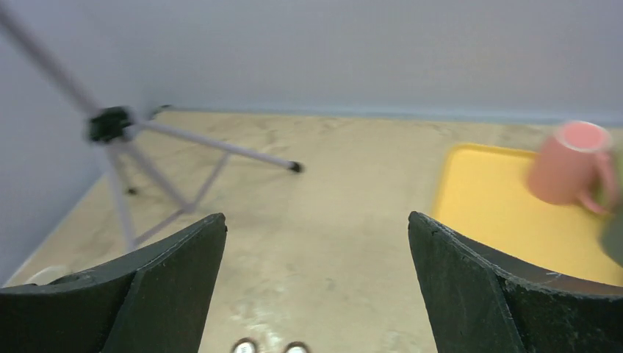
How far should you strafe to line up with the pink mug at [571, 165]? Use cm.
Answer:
Should be 33.4 cm right.
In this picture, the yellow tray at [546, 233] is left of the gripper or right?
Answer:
Easy: right.
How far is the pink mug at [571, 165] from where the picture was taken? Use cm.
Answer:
Roughly 41.1 cm from the viewpoint.
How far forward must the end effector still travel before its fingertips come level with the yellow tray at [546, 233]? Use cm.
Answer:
Roughly 16.7 cm ahead of the tips.
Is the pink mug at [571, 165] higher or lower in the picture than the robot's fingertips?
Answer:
In the picture, the pink mug at [571, 165] appears higher than the robot's fingertips.
